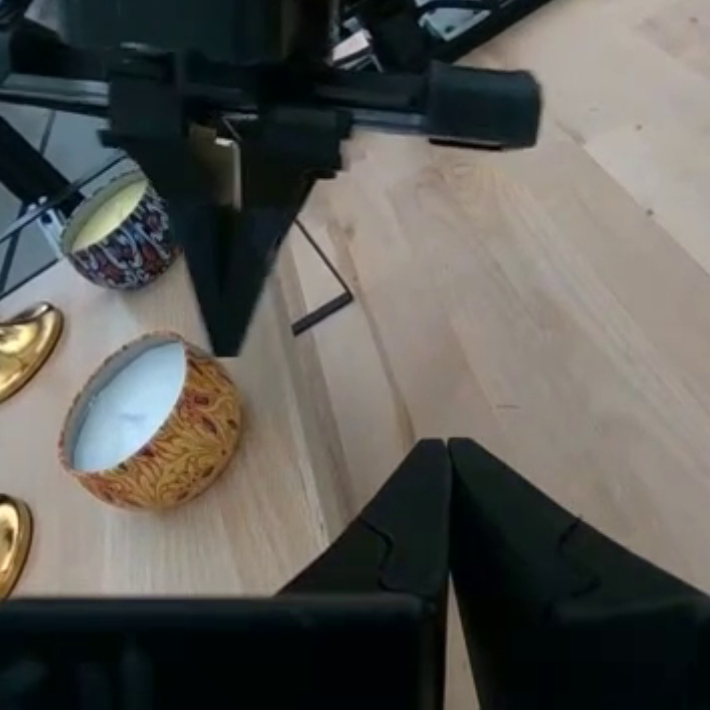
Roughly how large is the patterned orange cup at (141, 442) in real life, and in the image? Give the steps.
Physical size ≈ 5.9 cm
Endpoints: (96, 497), (211, 358)
Size in the image = sqrt((211 - 96)^2 + (497 - 358)^2) = 180 px
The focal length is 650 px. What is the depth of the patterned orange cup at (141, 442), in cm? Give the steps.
Depth = focal length * physical size / size in the image = 650 * 5.9 / 180 = 21.3 cm
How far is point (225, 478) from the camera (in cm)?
22.9
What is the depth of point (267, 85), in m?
0.187
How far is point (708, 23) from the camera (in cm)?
48.3
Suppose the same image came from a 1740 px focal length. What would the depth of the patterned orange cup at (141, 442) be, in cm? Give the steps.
Depth = focal length * physical size / size in the image = 1740 * 5.9 / 180 = 57.0 cm
